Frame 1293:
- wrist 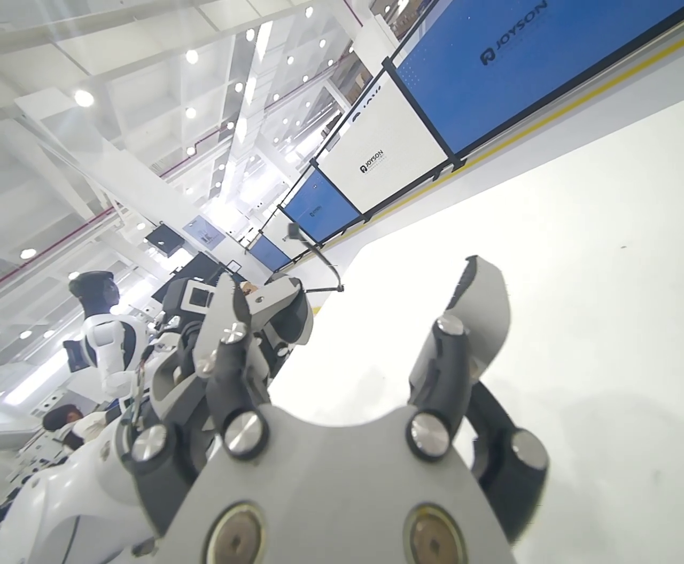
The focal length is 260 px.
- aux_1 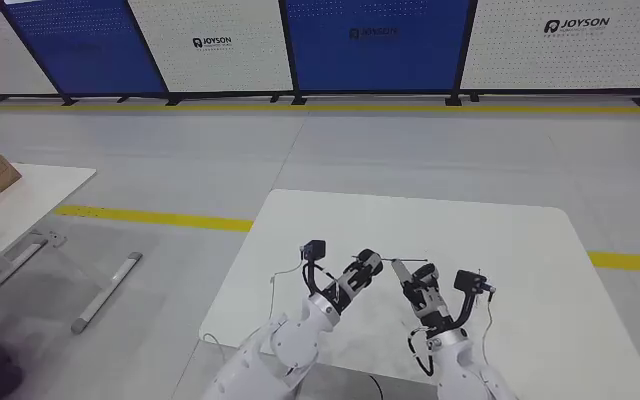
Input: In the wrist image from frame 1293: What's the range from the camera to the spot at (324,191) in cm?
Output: 308 cm
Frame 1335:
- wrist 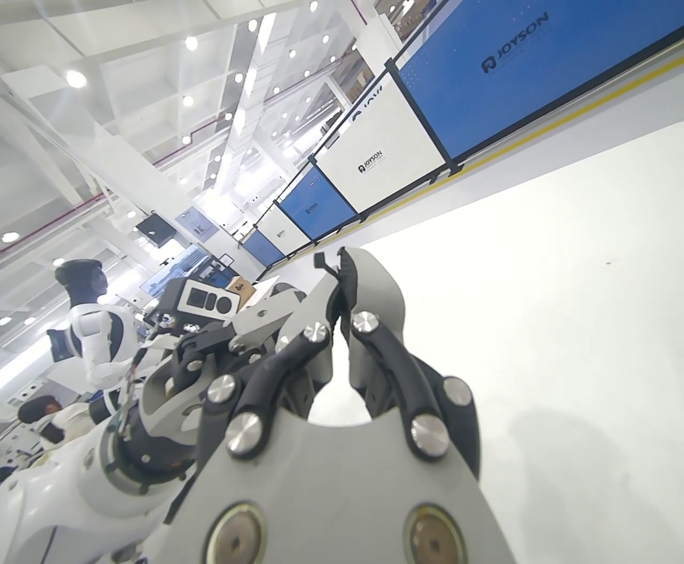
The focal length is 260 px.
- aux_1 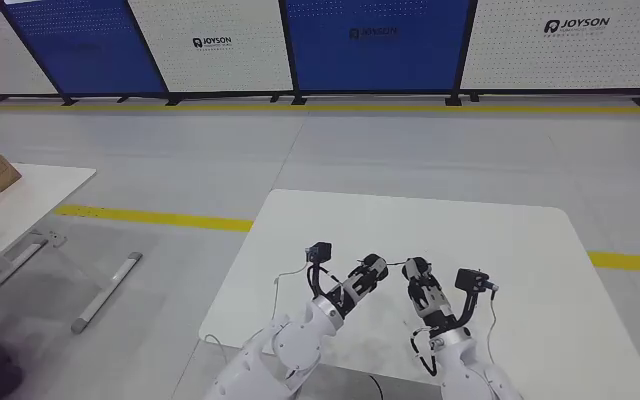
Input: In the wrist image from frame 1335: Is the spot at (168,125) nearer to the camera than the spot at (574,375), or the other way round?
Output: the spot at (574,375)
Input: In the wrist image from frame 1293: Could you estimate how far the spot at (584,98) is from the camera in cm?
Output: 146 cm
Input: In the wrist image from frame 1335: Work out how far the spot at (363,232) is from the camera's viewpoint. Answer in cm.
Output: 275 cm
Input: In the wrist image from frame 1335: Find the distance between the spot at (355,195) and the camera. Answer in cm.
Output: 300 cm
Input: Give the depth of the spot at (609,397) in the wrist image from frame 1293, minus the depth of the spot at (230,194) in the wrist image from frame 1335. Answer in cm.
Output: -632 cm
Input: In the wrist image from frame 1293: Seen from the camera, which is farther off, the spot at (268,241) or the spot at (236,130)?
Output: the spot at (236,130)
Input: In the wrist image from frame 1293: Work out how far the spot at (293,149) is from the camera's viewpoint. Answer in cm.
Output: 698 cm
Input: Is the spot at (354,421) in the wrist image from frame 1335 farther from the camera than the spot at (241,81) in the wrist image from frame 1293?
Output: no
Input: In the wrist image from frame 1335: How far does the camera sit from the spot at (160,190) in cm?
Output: 468 cm
